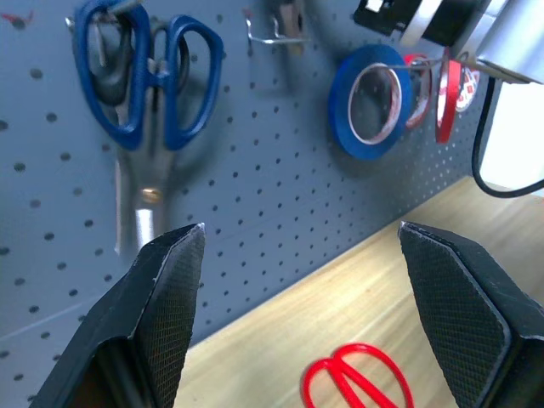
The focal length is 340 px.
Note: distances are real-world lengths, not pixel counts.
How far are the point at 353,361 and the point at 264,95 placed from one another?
0.252 m

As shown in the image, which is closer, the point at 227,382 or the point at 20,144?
the point at 20,144

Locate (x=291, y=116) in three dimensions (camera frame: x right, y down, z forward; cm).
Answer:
(1.9, -8.3, 31.0)

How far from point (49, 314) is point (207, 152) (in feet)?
0.560

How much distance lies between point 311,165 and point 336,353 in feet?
0.611

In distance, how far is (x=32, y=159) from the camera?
0.201m

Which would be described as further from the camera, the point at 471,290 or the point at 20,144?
the point at 20,144

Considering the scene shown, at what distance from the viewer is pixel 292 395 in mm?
280

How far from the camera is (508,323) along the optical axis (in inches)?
2.33

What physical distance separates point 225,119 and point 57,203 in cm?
13.4

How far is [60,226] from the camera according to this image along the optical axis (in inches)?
8.94

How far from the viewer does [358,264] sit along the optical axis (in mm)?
428

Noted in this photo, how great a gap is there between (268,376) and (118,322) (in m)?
0.270

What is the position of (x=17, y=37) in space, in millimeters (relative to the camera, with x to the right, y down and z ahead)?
(-135, -90, 176)

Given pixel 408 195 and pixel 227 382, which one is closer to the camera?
pixel 227 382

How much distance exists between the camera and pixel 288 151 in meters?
0.325

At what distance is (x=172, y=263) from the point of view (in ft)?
0.254

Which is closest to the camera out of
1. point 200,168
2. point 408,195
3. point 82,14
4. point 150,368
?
point 150,368

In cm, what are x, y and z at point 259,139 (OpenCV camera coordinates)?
(-0.9, -5.9, 29.9)

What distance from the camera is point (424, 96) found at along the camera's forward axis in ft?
1.358

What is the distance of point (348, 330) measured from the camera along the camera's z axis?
0.338m

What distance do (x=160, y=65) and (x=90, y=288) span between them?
17.7cm

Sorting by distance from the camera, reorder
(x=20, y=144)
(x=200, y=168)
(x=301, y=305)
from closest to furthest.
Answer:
(x=20, y=144) < (x=200, y=168) < (x=301, y=305)
